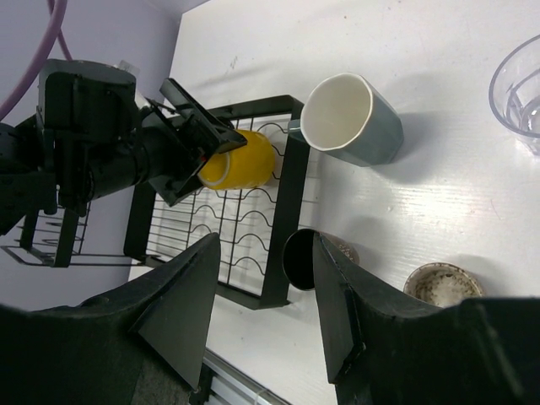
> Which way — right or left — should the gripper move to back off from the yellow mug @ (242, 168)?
right
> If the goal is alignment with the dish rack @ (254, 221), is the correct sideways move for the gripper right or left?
left
